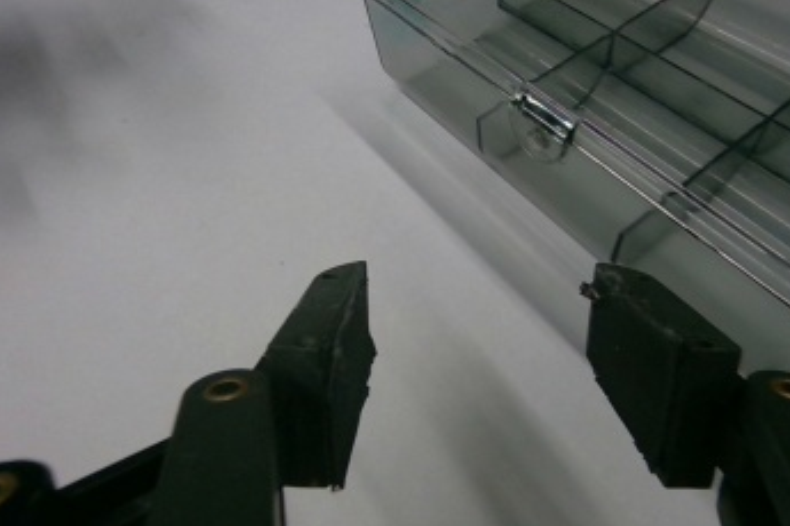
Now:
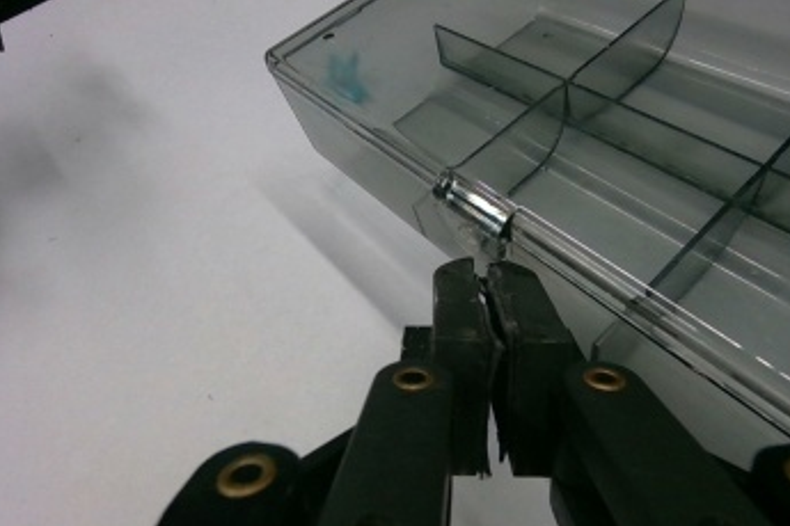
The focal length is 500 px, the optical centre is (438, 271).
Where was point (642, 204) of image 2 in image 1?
[661, 145]
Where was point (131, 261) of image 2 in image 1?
[202, 147]
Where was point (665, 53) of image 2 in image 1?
[696, 21]
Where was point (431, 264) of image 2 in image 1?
[478, 176]
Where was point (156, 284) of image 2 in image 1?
[227, 168]
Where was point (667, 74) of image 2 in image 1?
[695, 40]
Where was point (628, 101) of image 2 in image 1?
[664, 55]
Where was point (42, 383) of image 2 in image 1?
[125, 240]
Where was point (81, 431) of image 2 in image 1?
[165, 280]
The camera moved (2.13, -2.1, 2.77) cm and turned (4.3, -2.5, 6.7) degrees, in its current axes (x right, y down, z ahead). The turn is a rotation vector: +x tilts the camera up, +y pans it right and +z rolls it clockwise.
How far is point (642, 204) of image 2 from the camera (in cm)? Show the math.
Match in image 1: (661, 145)
Lens distortion: small
With the camera's turn undone = (661, 145) rotated by (-4.3, 2.5, -6.7) degrees = (669, 156)
Shift in y = 156 - 204 = -48 px
Pixels from centre = 156 - 271 = -115 px
Depth = (focal length * move down - pixels from centre * move ahead) / shift = (500 * (-2.1) - (-115) * 2.77) / (-48) = (-1050 - (-318.55)) / (-48) = -731.45 / (-48) = 15.2 cm
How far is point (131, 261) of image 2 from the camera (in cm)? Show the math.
Match in image 1: (202, 147)
Lens distortion: small
With the camera's turn undone = (202, 147) rotated by (-4.3, 2.5, -6.7) degrees = (221, 214)
Shift in x = 221 - 131 = 90 px
Pixels from centre = 221 - 438 = -217 px
Depth = (focal length * move right - pixels from centre * move ahead) / shift = (500 * 2.13 - (-217) * 2.77) / 90 = (1065 - (-601.09)) / 90 = 1666.09 / 90 = 18.5 cm
